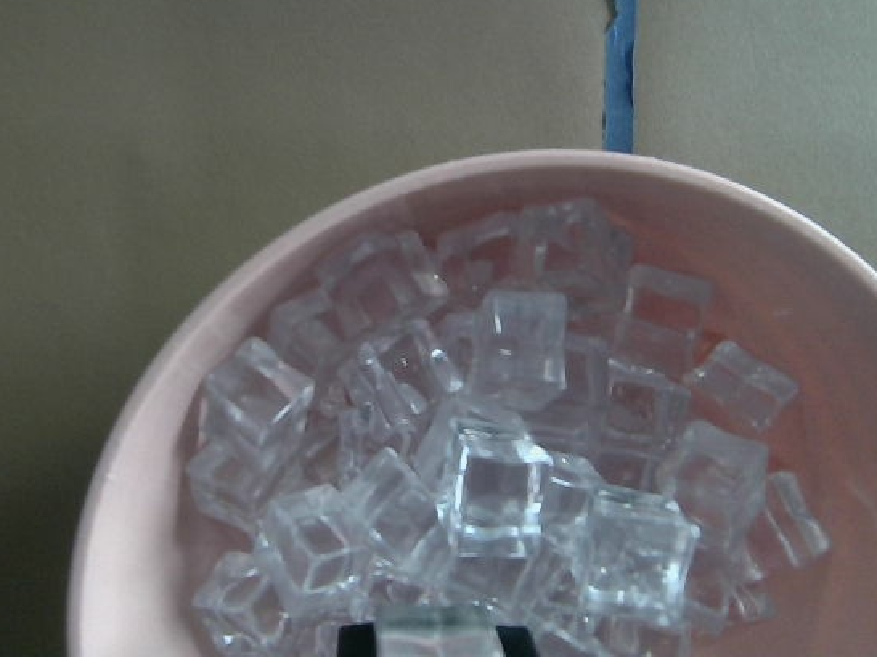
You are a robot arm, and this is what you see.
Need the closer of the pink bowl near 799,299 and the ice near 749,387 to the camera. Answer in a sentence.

Between the pink bowl near 799,299 and the ice near 749,387, the one that comes first in depth is the pink bowl.

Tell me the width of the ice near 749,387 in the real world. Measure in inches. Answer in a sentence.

A gripper closing on the ice near 749,387 needs an opening of about 0.6 inches.

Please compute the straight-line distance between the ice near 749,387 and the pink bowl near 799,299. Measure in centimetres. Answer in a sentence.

Taking depth into account, the ice near 749,387 and the pink bowl near 799,299 are 3.8 centimetres apart.

